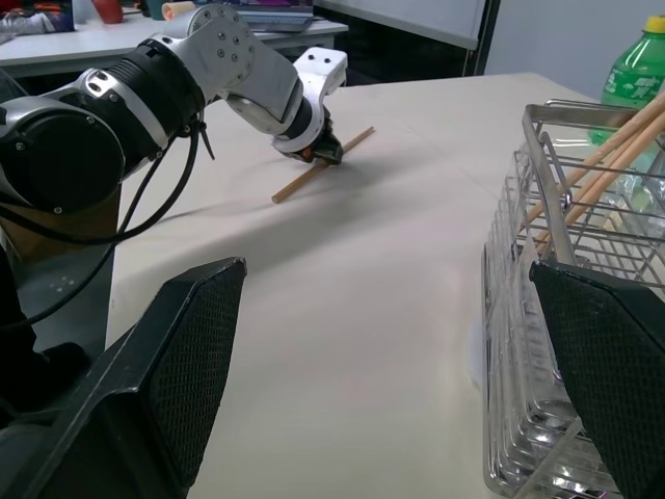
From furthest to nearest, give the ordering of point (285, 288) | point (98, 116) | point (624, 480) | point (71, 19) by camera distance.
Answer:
point (71, 19)
point (285, 288)
point (98, 116)
point (624, 480)

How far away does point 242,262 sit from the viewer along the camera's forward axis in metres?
0.102

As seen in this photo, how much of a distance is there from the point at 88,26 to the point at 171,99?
119.7cm

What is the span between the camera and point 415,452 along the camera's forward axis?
0.230m

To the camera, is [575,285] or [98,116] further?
[98,116]

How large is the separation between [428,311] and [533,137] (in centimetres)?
14.7

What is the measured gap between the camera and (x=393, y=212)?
430 millimetres

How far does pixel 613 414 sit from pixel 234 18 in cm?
33.8

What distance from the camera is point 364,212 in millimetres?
428

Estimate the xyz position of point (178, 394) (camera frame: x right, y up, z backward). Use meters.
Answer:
(-0.024, -0.022, -0.064)

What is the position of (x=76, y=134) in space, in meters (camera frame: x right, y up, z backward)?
(-0.140, 0.065, -0.223)

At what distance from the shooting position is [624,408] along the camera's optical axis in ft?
0.221

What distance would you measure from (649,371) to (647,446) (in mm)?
12

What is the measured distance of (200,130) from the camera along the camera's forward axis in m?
0.329

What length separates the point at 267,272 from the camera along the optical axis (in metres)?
0.347

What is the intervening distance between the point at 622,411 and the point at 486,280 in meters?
0.267

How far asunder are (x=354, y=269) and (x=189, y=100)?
18.5cm

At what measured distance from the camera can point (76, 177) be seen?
0.228m

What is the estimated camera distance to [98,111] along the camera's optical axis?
249 millimetres

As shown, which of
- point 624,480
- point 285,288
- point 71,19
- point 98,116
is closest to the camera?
point 624,480

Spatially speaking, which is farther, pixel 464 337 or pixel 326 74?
pixel 326 74

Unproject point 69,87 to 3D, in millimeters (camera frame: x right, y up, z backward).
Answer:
(-161, 102, -249)

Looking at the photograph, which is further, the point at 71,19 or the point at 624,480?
the point at 71,19
